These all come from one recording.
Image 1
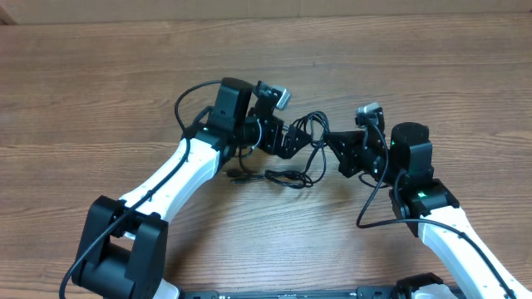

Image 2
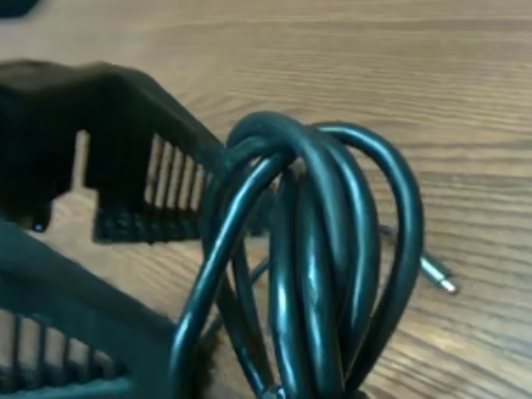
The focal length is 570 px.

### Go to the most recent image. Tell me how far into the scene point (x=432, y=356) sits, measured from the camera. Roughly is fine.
26cm

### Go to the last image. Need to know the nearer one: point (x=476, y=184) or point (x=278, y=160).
Point (x=278, y=160)

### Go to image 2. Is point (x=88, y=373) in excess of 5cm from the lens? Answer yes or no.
Yes

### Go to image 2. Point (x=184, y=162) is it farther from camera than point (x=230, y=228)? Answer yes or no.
Yes

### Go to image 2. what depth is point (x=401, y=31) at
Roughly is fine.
42cm

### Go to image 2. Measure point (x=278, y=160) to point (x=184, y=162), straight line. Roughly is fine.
11cm

